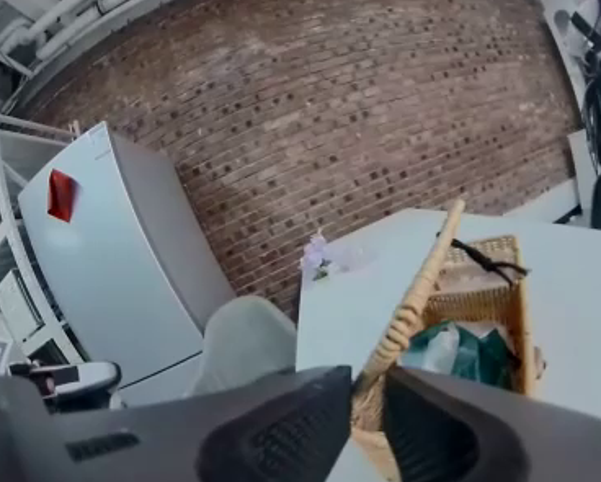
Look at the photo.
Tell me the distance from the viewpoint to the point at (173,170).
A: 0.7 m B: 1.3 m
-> B
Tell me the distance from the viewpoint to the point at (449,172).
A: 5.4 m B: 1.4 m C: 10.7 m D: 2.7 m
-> B
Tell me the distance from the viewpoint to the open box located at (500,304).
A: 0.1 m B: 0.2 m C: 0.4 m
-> B
